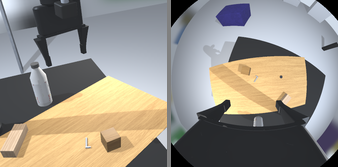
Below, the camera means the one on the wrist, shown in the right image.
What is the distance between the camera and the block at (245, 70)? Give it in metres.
0.330 metres from the camera.
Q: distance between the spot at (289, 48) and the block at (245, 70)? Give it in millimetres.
Looks like 1164 millimetres.
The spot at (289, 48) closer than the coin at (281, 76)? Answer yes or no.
no
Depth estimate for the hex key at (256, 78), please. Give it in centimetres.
Estimated at 37.0 centimetres.
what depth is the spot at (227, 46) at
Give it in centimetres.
Maybe 105.1 centimetres.
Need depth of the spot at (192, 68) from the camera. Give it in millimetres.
That's 1149 millimetres.
